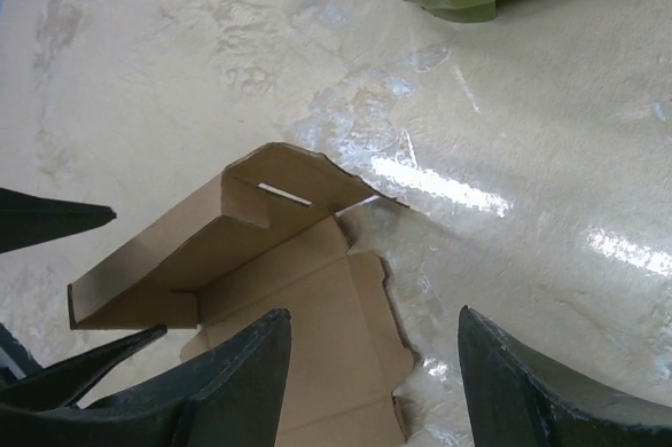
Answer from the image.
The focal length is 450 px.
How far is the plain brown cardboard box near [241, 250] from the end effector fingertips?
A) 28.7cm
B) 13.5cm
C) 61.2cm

B)

